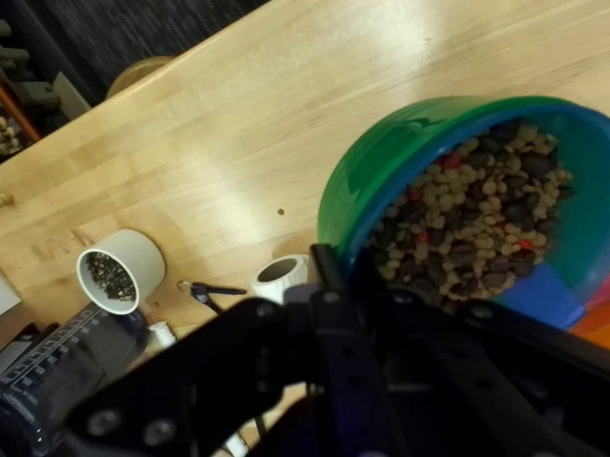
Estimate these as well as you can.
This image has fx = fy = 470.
To fit around the bowl at (126,246), the fingers should spread 95 millimetres.
By my estimate, the bowl at (126,246) is 502 millimetres from the camera.
